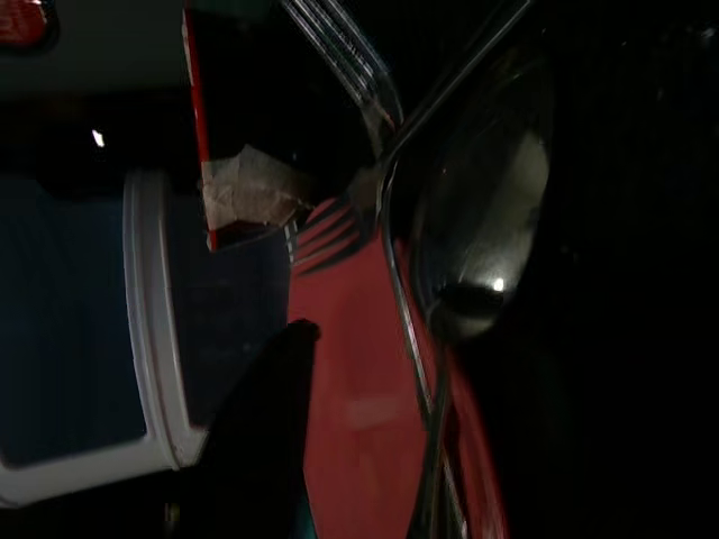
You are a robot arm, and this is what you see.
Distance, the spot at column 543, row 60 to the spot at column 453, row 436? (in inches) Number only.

2.7

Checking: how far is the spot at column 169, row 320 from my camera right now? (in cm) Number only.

29.9

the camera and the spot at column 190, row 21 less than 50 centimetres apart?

Yes

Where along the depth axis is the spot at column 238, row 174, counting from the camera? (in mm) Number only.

215

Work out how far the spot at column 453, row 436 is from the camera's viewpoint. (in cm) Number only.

8.7

